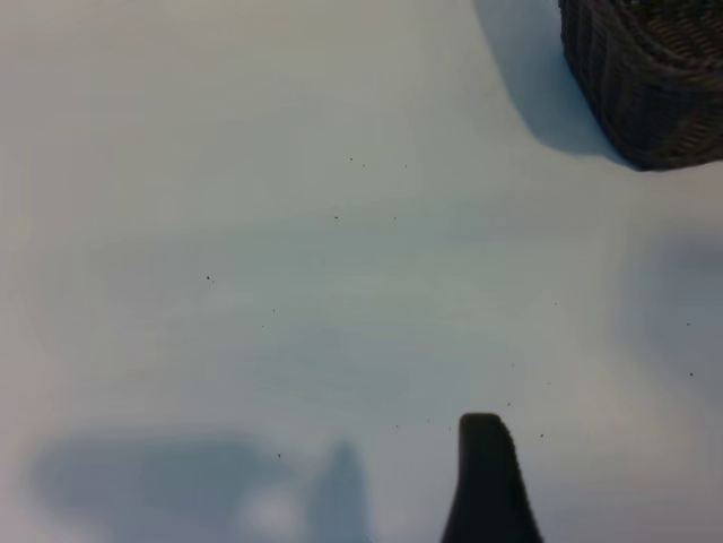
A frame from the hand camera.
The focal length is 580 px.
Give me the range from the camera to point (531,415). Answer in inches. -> Its depth is about 12.5 in.
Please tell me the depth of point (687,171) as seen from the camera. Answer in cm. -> Close to 39.3 cm.
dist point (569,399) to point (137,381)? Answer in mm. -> Roughly 238 mm in a straight line.
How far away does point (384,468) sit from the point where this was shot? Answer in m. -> It's roughly 0.303 m from the lens.
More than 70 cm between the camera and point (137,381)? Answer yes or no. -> No
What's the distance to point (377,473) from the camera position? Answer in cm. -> Its depth is about 30.2 cm.
